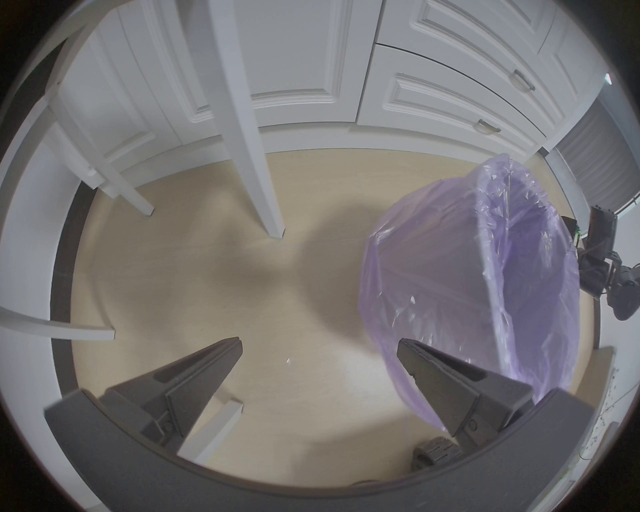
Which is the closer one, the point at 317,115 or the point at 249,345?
the point at 249,345

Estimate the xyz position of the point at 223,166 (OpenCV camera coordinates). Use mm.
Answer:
(-247, -231, 378)

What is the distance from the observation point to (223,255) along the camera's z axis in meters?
0.31

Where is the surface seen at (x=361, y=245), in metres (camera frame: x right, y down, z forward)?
(0.080, -0.021, 0.329)

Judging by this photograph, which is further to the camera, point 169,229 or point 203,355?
point 169,229

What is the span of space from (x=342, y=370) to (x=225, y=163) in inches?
21.20

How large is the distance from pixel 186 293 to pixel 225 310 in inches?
3.70

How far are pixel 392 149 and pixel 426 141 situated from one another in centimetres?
10.7

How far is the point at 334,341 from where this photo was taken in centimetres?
27.6

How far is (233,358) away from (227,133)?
16.9 cm

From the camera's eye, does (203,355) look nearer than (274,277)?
Yes

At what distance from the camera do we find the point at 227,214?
0.34 metres

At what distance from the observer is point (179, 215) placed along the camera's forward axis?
33.2 centimetres

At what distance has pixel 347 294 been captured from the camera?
0.985 ft

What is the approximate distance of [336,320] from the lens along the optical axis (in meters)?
0.29

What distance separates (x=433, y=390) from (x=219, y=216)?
1.349 feet

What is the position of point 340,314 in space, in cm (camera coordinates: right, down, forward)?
(3.7, 10.0, 28.9)

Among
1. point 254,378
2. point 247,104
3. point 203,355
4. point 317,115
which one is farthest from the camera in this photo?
point 317,115

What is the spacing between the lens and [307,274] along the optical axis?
0.31 metres

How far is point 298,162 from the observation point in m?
0.38

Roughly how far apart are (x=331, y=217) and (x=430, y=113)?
0.37 metres

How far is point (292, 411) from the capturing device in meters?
0.24

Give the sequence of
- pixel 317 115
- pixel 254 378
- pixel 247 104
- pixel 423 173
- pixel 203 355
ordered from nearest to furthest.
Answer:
pixel 203 355 → pixel 247 104 → pixel 254 378 → pixel 317 115 → pixel 423 173
